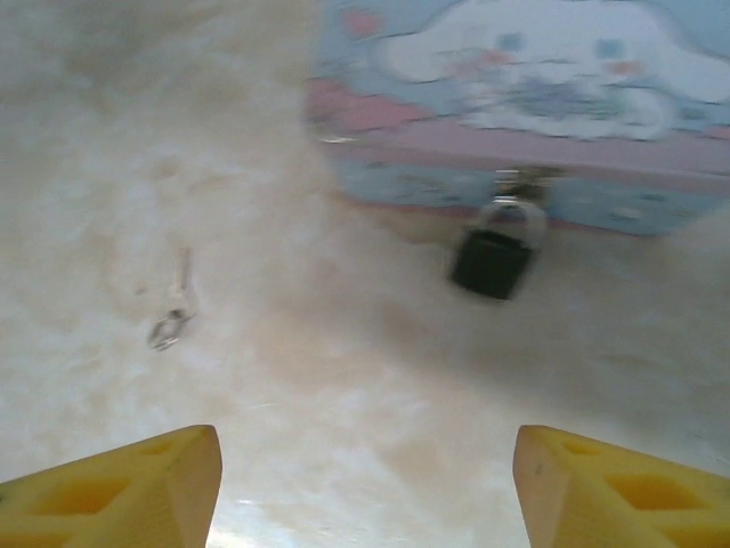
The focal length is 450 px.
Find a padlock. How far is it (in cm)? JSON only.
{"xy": [493, 259], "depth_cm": 19.8}
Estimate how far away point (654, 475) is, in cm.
7.1
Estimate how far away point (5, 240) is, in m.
0.25
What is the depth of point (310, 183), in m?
0.24
